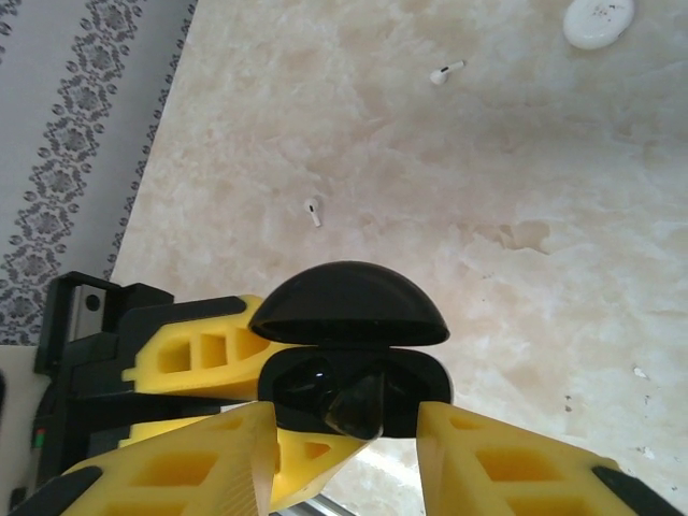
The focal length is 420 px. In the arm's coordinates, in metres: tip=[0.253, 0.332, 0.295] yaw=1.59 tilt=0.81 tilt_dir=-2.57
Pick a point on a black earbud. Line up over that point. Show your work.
Black earbud: pixel (360, 403)
Spot straight below the gripper: (355, 419)
Gap right in the image ≈ 0.001 m
Gap up in the image ≈ 0.004 m
Image right, in the arm's axes = (cos(yaw), sin(yaw)) = (cos(1.59), sin(1.59)) = (-0.019, 1.000)
Image up, in the arm's axes = (-sin(yaw), cos(yaw)) = (-1.000, -0.019)
Move = gap right × image right + gap up × image up = 0.001 × (-0.019, 1.000) + 0.004 × (-1.000, -0.019) = (-0.004, 0.001) m
Goal = tip + move = (0.253, 0.332) + (-0.004, 0.001) = (0.249, 0.333) m
Distance to move = √((-0.004)² + 0.001²) = 0.004 m
Lined up before the move (within 0.02 m)? 0.004 < 0.02, so yes
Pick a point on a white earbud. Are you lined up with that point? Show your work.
White earbud: pixel (446, 72)
Spot straight below the gripper: (355, 419)
Gap right in the image ≈ -0.037 m (as if seen from straight overhead; perspective puts the point's pixel right of the landing spot)
Gap up in the image ≈ 0.277 m
Image right, in the arm's axes = (cos(yaw), sin(yaw)) = (cos(1.59), sin(1.59)) = (-0.019, 1.000)
Image up, in the arm's axes = (-sin(yaw), cos(yaw)) = (-1.000, -0.019)
Move = gap right × image right + gap up × image up = -0.037 × (-0.019, 1.000) + 0.277 × (-1.000, -0.019) = (-0.276, -0.042) m
Goal = tip + move = (0.253, 0.332) + (-0.276, -0.042) = (-0.023, 0.290) m
Distance to move = √((-0.276)² + (-0.042)²) = 0.279 m
Lined up (within 0.02 m)? 0.279 ≥ 0.02, so no
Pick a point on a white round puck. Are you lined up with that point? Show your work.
White round puck: pixel (599, 22)
Spot straight below the gripper: (355, 419)
Gap right in the image ≈ 0.089 m
Gap up in the image ≈ 0.272 m
Image right, in the arm's axes = (cos(yaw), sin(yaw)) = (cos(1.59), sin(1.59)) = (-0.019, 1.000)
Image up, in the arm's axes = (-sin(yaw), cos(yaw)) = (-1.000, -0.019)
Move = gap right × image right + gap up × image up = 0.089 × (-0.019, 1.000) + 0.272 × (-1.000, -0.019) = (-0.274, 0.084) m
Goal = tip + move = (0.253, 0.332) + (-0.274, 0.084) = (-0.021, 0.416) m
Distance to move = √((-0.274)² + 0.084²) = 0.287 m
Lined up (within 0.02 m)? 0.287 ≥ 0.02, so no
